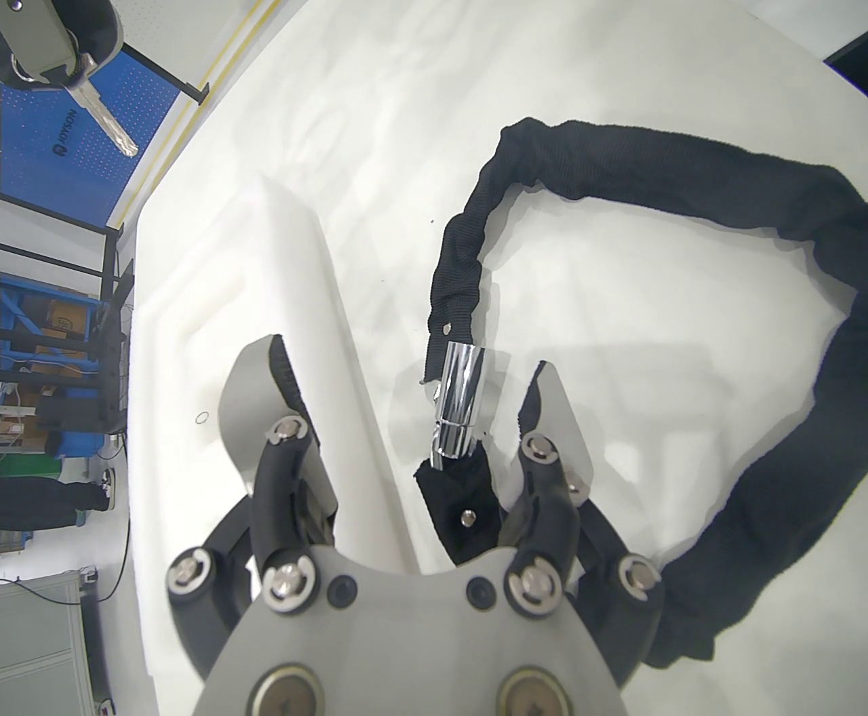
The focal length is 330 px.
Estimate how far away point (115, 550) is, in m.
1.84
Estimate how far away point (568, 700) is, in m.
0.05
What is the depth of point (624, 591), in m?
0.07
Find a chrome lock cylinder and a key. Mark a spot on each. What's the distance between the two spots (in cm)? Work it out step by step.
Chrome lock cylinder: pixel (459, 401), depth ≈ 13.7 cm
Key: pixel (102, 116), depth ≈ 13.3 cm
Gap across the image ≈ 20.8 cm
Depth gap = 13.7 - 13.3 = 0.4 cm
Total distance = √(gap across the image² + depth gap²) = √(20.8² + 0.4²) = 20.8 cm
